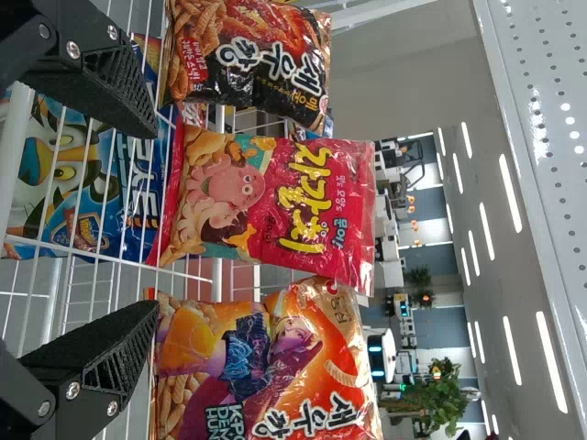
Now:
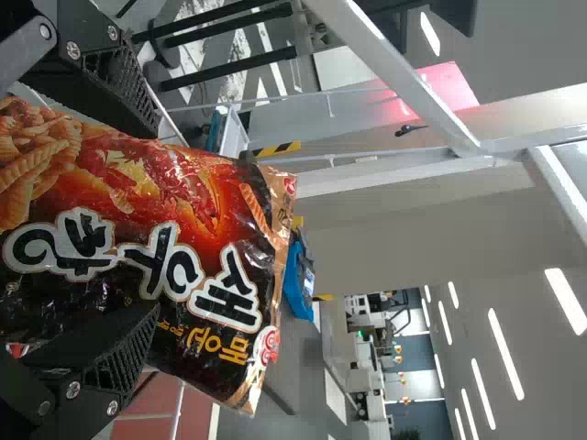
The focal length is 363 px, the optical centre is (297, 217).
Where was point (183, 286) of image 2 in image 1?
[289, 71]
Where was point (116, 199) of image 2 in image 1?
[252, 31]
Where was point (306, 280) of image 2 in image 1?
[326, 127]
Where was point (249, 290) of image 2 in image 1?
[315, 76]
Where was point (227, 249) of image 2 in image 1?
[303, 55]
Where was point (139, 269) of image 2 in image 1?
[268, 64]
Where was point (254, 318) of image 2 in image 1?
[318, 89]
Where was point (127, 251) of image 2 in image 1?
[264, 55]
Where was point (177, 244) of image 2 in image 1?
[283, 51]
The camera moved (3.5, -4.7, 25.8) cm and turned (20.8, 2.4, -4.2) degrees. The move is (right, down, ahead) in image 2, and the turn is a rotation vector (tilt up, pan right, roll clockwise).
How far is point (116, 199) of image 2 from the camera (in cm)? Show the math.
Same point in image 1: (252, 31)
Lens distortion: small
Corrected for the turn = (252, 31) rotated by (-20.8, -2.4, 4.2) degrees = (250, 173)
Parallax in x = 250 - 116 = 134 px
Pixels from centre = 250 - 297 = -47 px
Depth = (focal length * move right - pixels from centre * move ahead) / parallax = (363 * 3.5 - (-47) * 25.8) / 134 = (1270.5 - (-1212.6)) / 134 = 2483.1 / 134 = 18.5 cm
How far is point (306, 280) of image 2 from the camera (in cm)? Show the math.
Same point in image 1: (326, 127)
Lens distortion: small
Corrected for the turn = (326, 127) rotated by (-20.8, -2.4, 4.2) degrees = (312, 262)
Parallax in y = 262 - 280 = -18 px
Pixels from centre = 262 - 217 = 45 px
Depth = (focal length * move down - pixels from centre * move ahead) / parallax = (363 * (-4.7) - 45 * 25.8) / (-18) = (-1706.1 - 1161) / (-18) = -2867.1 / (-18) = 159.3 cm
